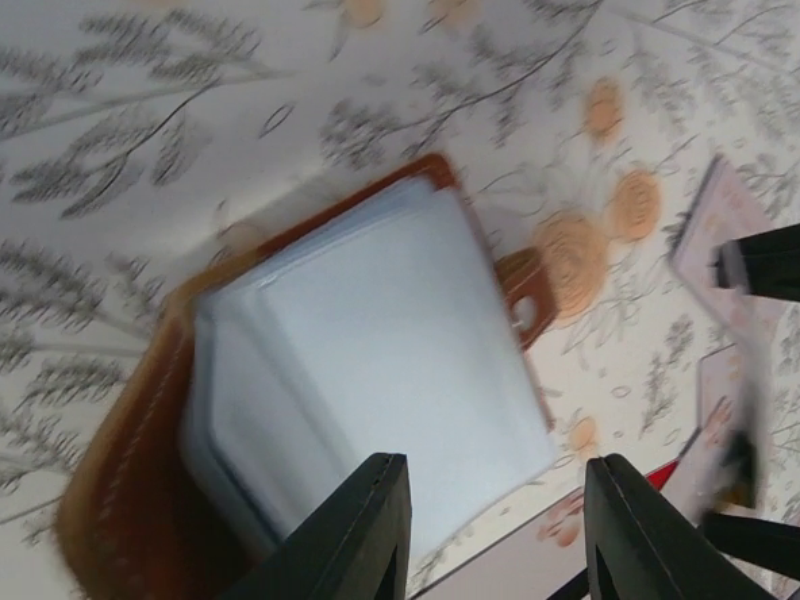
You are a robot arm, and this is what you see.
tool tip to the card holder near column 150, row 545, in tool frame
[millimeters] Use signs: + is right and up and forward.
(-79, -40, 21)

